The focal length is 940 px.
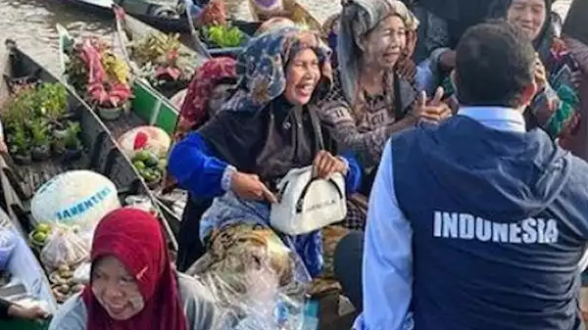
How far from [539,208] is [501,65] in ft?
1.36

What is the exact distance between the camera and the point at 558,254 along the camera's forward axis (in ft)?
8.92

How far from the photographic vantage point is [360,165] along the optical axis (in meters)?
4.02

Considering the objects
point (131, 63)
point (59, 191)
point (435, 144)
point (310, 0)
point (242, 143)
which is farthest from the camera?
point (310, 0)

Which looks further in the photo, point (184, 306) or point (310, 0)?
point (310, 0)

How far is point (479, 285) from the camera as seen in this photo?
269 cm

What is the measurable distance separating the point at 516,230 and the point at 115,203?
16.4ft

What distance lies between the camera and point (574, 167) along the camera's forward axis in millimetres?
2787

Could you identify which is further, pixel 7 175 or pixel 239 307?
pixel 7 175

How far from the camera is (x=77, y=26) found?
53.1 feet

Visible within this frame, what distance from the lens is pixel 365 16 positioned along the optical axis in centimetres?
393

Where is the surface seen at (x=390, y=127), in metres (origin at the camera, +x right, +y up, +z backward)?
(0.42, 0.16, -4.13)

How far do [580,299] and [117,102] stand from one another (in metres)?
6.82

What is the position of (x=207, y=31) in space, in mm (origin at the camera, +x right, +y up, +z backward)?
(-1123, 1716, -12128)

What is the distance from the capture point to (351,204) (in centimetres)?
419

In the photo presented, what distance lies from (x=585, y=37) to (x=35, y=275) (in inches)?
151

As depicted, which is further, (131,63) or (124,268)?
(131,63)

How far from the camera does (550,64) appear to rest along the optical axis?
196 inches

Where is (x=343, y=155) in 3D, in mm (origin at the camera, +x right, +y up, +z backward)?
(209, 41, -4013)

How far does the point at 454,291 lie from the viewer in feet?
8.97

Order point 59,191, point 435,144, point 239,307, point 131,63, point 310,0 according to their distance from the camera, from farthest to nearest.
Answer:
1. point 310,0
2. point 131,63
3. point 59,191
4. point 239,307
5. point 435,144

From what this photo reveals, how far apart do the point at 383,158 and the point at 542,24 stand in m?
2.12

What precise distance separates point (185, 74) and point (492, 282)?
27.6ft
